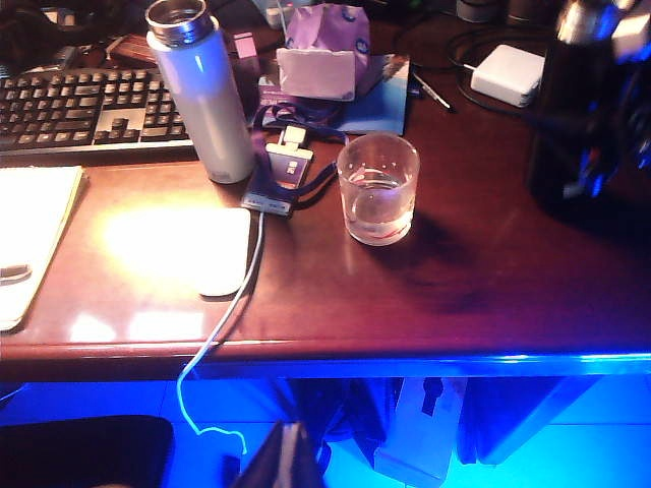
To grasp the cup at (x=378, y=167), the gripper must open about 7.2 centimeters.
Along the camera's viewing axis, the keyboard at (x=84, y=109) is 61.6 centimeters out.
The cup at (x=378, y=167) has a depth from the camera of 48.8 centimeters.
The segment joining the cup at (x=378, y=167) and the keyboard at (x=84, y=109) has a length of 41.0 centimeters.
